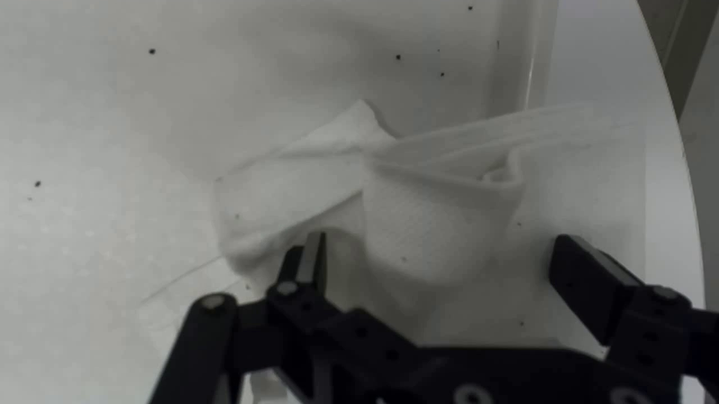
Query: Of the spot at (359, 226) and the spot at (241, 20), which is a longer way from the camera?
Result: The spot at (241, 20) is more distant.
Query: What distance is the spot at (187, 347) from the camera at?
Result: About 9.0 cm from the camera.
Query: What depth would a depth sensor at the camera report for the spot at (467, 197)?
Result: The depth is 12.6 cm.
